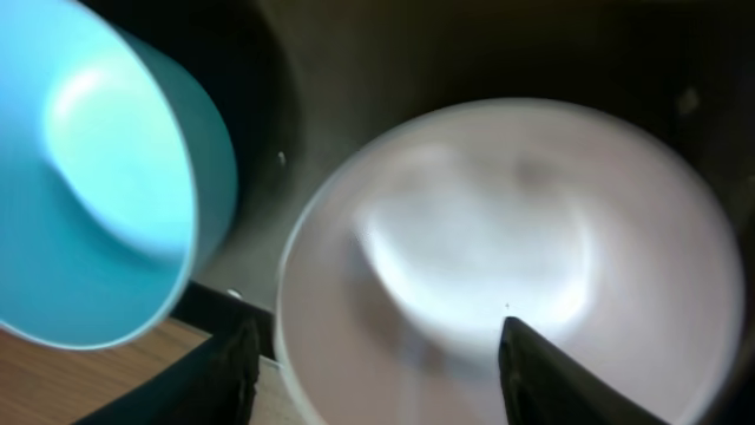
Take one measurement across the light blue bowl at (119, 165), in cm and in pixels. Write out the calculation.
Physical size: about 10.0 cm
Edge pixels: (118, 30), (118, 342)
Apparent size = 342 - 30 = 312 px
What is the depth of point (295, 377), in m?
0.12
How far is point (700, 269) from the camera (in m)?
0.10
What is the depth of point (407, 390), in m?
0.14
